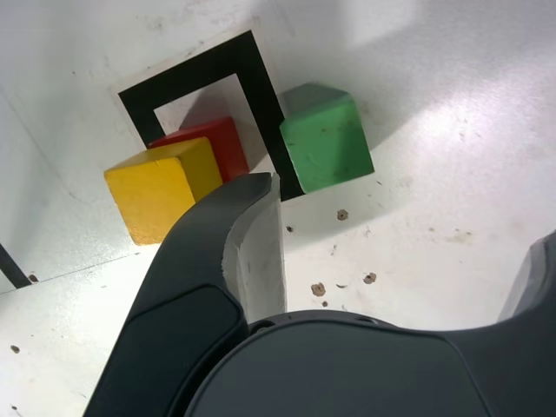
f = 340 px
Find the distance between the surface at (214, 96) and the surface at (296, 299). 161mm
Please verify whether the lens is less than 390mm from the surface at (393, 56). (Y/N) Y
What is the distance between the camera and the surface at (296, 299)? Close to 266mm.
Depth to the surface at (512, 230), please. The surface at (512, 230) sits about 220mm away.
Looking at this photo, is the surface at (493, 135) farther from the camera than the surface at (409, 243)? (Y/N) N
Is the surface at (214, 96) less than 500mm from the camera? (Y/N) Y
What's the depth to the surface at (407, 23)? It's 183mm away.
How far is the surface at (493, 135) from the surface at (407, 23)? That's roughly 83mm.
